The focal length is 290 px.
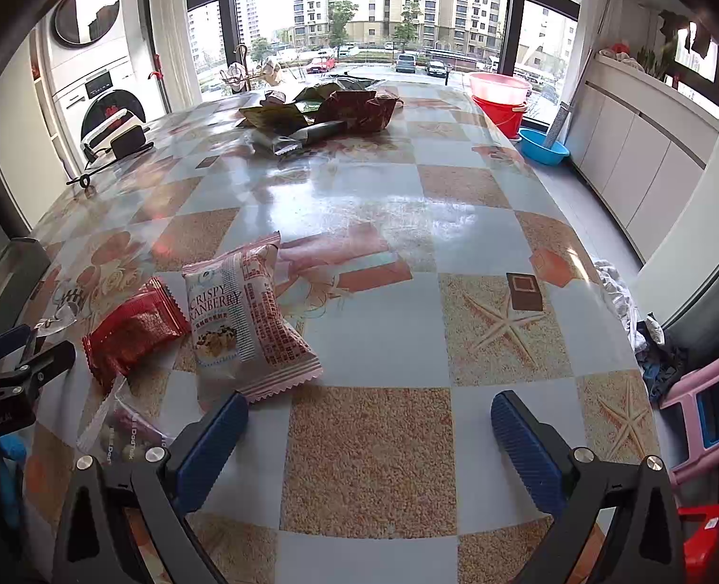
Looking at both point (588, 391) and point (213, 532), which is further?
point (588, 391)

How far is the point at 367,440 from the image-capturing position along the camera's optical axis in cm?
10.2

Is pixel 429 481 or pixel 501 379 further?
pixel 501 379

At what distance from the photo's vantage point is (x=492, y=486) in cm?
8.6

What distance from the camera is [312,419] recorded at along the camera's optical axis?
10.8 centimetres

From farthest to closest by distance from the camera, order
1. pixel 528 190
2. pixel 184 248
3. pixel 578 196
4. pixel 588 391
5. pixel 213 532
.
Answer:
pixel 578 196 > pixel 528 190 > pixel 184 248 > pixel 588 391 > pixel 213 532

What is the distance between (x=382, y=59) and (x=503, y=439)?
3.994 m

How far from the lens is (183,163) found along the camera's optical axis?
0.269 m

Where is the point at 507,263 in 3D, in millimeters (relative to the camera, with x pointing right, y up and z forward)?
(87, 18, 156)

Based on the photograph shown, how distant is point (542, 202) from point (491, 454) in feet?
0.654

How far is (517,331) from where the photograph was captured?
0.129m

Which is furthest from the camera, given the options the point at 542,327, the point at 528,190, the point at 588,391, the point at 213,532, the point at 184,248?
the point at 528,190

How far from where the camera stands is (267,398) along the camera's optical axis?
11.4cm

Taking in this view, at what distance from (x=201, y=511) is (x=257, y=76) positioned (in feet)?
5.921

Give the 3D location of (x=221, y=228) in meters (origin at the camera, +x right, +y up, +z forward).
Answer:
(-0.096, 0.046, 0.185)

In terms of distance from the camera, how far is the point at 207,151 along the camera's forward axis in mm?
282

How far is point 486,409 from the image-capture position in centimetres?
10.7

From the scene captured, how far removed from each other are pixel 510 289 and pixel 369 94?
26.8 cm

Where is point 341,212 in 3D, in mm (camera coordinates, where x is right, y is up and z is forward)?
(-12, 52, 188)

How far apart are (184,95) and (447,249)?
2.078 m

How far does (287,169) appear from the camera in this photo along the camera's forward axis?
23.1 cm

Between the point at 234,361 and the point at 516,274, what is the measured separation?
153mm

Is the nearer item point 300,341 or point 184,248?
point 300,341
